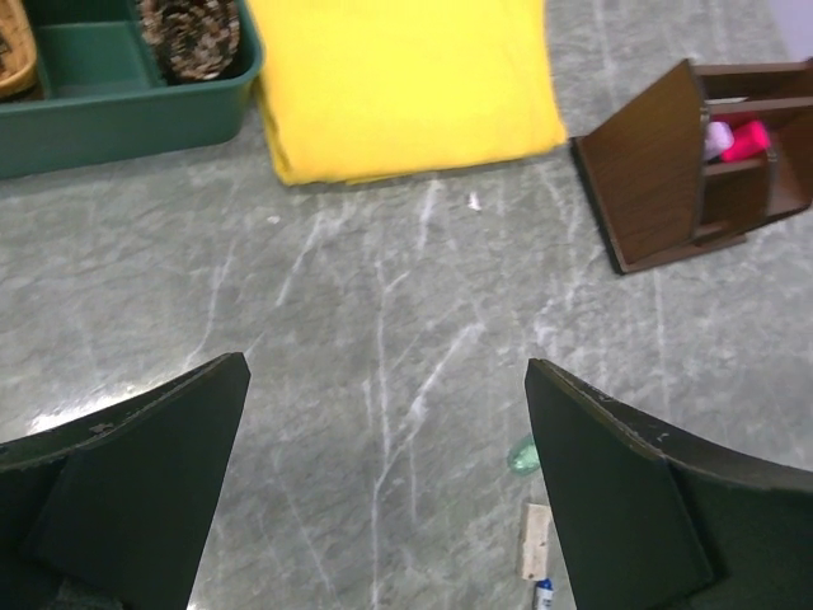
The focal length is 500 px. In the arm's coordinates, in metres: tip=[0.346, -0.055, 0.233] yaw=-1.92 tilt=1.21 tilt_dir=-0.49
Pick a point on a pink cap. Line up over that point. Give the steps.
Pink cap: pixel (752, 140)
Going straight down, the gripper lands at: (286, 419)
Gap right in the image ≈ 0.363 m
Gap up in the image ≈ 0.243 m
Image right, in the arm's axes = (cos(yaw), sin(yaw)) = (cos(-1.92), sin(-1.92)) = (-0.342, -0.940)
Image up, in the arm's axes = (-sin(yaw), cos(yaw)) = (0.940, -0.342)
Move = gap right * image right + gap up * image up = 0.363 * (-0.342, -0.940) + 0.243 * (0.940, -0.342) = (0.104, -0.424) m
Target = tip + move = (0.346, -0.055) + (0.104, -0.424) = (0.450, -0.479) m
Length of the move = sqrt(0.104^2 + (-0.424)^2) = 0.437 m
Lined up before the move (within 0.02 m)? 0.437 >= 0.02, so no
